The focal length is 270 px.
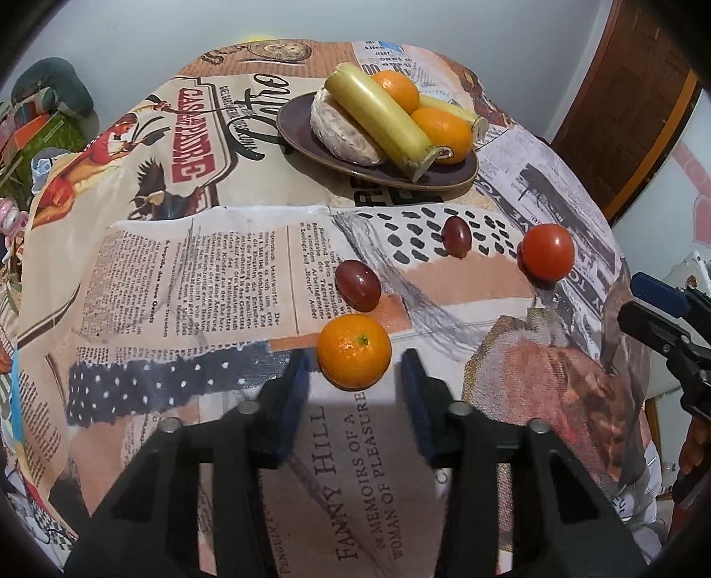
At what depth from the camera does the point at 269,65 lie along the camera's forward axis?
33.3 cm

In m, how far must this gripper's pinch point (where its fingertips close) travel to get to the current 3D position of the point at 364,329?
0.023

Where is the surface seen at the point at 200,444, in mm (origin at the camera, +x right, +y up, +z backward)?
(-45, -46, -60)

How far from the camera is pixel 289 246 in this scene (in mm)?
161

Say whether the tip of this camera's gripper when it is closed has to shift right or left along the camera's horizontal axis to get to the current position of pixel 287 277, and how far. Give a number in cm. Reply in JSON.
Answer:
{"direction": "left", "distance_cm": 3.8}

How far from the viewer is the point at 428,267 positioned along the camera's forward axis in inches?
6.64

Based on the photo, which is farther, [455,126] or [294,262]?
[455,126]

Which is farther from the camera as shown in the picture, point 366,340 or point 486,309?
point 486,309

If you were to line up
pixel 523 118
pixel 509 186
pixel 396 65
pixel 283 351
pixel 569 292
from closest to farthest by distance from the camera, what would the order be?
pixel 283 351, pixel 569 292, pixel 509 186, pixel 396 65, pixel 523 118

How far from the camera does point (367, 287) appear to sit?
5.54 inches

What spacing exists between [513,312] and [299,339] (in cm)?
13.8

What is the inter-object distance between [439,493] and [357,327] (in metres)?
0.085

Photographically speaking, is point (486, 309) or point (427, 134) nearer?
point (486, 309)

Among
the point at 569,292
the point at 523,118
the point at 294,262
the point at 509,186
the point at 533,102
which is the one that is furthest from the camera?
the point at 523,118

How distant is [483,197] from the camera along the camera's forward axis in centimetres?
21.7

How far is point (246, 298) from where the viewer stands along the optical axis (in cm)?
14.1

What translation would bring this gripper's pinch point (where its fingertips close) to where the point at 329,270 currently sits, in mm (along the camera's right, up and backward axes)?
(-15, 44, -27)

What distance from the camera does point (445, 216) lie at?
19.3 cm

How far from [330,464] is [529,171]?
0.351 meters

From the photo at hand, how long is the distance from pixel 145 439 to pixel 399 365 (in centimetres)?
13.8

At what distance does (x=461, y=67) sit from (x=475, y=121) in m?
0.429

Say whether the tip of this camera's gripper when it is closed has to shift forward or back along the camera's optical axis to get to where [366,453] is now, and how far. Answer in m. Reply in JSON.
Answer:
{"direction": "back", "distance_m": 0.026}

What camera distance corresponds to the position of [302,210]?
0.178m

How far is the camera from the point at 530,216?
0.746ft

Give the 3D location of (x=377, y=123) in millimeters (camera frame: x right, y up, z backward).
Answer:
(15, 118, -172)

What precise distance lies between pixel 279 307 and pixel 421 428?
9.5 cm

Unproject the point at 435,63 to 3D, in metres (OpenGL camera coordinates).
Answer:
(0.153, 0.432, -0.383)
